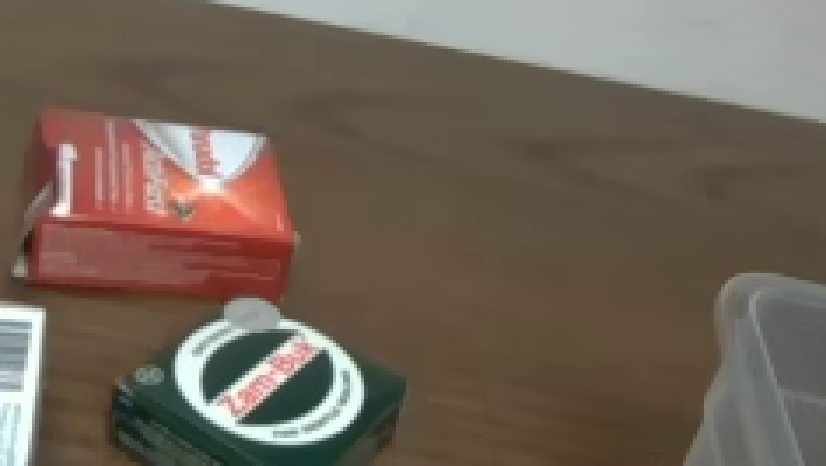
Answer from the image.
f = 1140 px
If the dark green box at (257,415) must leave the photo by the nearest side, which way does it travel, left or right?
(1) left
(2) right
(1) left
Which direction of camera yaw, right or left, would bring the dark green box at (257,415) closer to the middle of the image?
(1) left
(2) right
(1) left
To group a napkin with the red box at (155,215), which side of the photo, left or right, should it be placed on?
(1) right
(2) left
(2) left
